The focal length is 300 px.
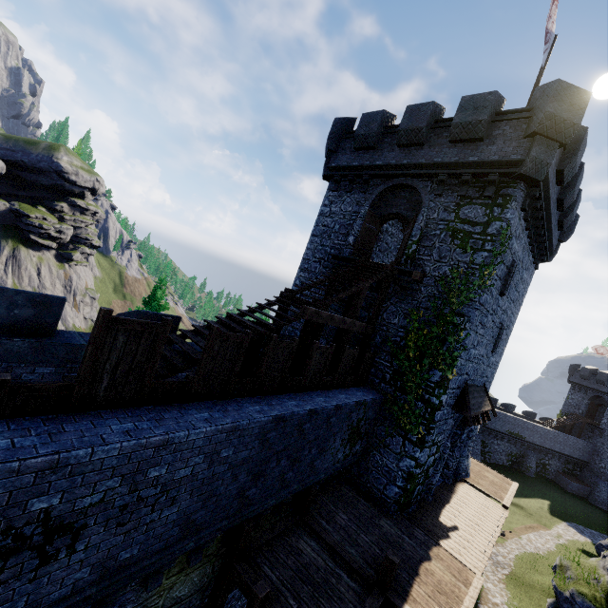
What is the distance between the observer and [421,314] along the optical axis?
12.8 metres

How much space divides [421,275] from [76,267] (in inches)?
3612

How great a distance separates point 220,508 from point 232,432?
6.41ft

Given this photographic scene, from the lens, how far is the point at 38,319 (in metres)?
6.75

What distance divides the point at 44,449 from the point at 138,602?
5.05 m

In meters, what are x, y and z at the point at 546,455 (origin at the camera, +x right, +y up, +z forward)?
(33.96, -21.20, 42.53)

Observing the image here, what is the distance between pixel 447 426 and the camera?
44.7ft

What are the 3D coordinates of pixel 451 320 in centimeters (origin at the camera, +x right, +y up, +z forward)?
(584, -66, 1201)

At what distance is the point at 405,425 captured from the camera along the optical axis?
40.5ft

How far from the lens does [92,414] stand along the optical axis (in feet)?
15.9

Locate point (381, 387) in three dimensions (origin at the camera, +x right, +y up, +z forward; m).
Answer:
(3.40, -3.66, 13.37)

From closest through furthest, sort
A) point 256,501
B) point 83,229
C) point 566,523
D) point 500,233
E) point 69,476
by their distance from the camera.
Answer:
point 69,476 < point 256,501 < point 500,233 < point 566,523 < point 83,229

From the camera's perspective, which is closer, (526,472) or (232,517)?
(232,517)

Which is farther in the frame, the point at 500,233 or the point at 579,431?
the point at 579,431

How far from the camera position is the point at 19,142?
6378 centimetres

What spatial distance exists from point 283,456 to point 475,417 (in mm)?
10818

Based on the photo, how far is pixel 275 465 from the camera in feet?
25.9

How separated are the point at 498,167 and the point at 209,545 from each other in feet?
50.5

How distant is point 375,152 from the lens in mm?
15633

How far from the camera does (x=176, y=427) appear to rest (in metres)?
5.34

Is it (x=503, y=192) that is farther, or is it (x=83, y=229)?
(x=83, y=229)

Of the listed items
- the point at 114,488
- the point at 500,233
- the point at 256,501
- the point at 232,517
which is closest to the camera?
the point at 114,488

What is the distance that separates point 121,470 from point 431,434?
11.2 m
